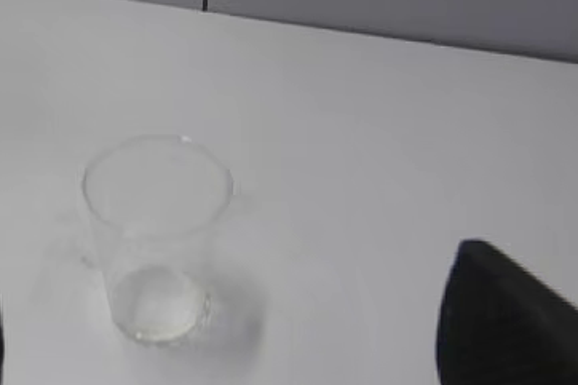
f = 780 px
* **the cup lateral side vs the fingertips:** left
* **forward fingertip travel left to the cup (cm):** 29.6
